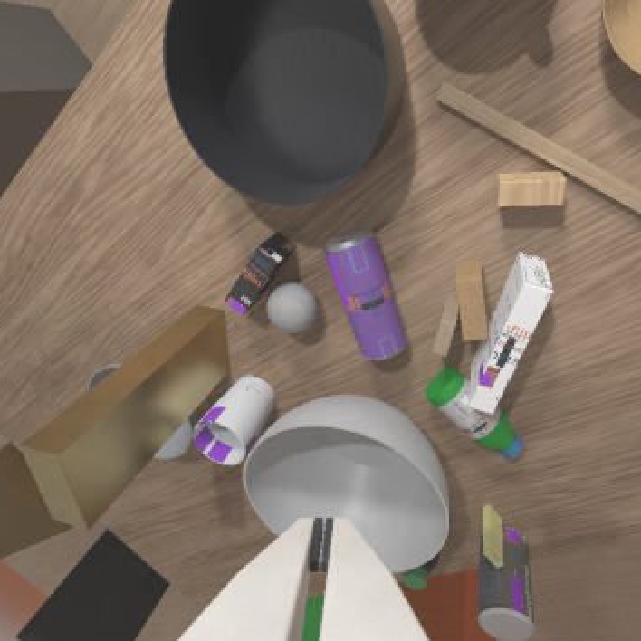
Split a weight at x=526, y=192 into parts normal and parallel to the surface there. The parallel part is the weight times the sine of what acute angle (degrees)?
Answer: 0°.
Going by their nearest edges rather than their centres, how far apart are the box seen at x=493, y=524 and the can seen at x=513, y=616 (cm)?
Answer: 0.8 cm.
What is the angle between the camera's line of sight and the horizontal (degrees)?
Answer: 56°.
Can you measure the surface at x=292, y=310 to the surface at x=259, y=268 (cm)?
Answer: 5.5 cm.
